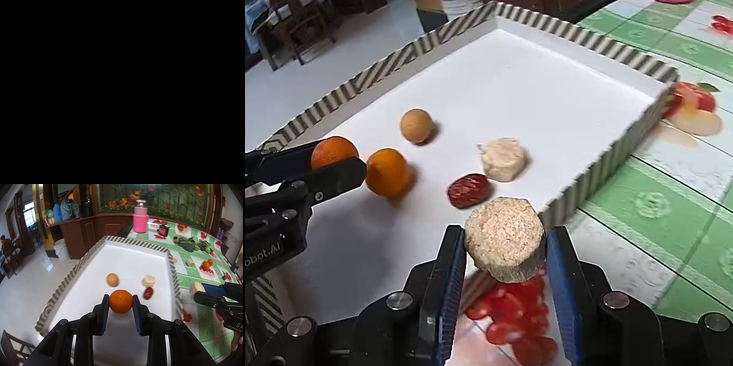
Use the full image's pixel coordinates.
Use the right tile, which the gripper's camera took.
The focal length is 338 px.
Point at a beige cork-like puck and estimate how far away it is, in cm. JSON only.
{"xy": [504, 236], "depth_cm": 11.6}
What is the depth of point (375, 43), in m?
2.490
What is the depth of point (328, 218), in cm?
23.3
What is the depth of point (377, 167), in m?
0.216
